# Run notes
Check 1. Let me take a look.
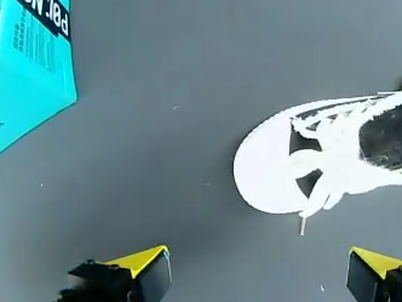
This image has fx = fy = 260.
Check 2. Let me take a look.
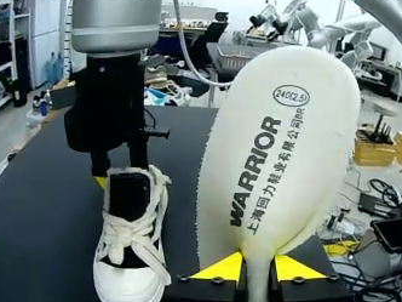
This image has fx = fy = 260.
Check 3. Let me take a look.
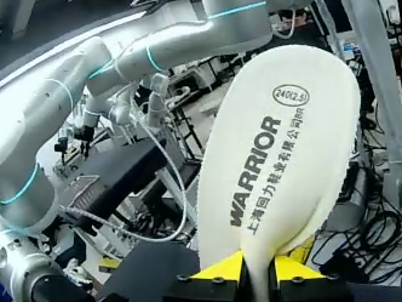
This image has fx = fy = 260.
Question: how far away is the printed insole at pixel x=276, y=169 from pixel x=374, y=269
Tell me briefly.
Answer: Estimated: 106.5cm.

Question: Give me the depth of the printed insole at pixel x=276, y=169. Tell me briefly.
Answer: Estimated at 10.5cm.

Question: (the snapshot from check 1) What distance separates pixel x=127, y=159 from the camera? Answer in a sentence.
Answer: The depth is 27.2cm.

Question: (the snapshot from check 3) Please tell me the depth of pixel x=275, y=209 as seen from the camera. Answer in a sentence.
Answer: Pixel x=275, y=209 sits about 10.2cm away.

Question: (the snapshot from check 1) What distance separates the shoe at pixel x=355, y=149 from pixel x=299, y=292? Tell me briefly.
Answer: approx 17.8cm

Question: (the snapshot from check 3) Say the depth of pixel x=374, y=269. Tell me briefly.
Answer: 78.7cm or so.

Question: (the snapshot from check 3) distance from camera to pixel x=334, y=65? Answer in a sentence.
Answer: It's about 10.4cm away.

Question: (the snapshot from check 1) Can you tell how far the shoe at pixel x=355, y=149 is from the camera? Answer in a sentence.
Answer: It's about 16.2cm away.

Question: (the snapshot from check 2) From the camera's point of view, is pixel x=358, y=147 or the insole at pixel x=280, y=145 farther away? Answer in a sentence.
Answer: Pixel x=358, y=147 is farther.

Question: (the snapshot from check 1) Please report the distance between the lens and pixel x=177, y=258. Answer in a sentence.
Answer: I'd say 25.7cm.

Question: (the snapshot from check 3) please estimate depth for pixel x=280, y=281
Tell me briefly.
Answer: 7.8cm.

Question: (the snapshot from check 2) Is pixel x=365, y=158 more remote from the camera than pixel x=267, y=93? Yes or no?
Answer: yes

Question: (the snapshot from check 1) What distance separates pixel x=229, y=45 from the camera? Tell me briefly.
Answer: Around 26.9cm.

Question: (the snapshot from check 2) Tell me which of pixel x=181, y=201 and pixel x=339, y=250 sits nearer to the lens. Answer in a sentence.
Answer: It's pixel x=181, y=201.

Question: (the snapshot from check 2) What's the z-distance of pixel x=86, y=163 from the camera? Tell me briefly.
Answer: 53.6cm.

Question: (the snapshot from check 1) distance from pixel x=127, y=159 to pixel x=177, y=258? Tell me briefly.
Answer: Straight line: 11.8cm.

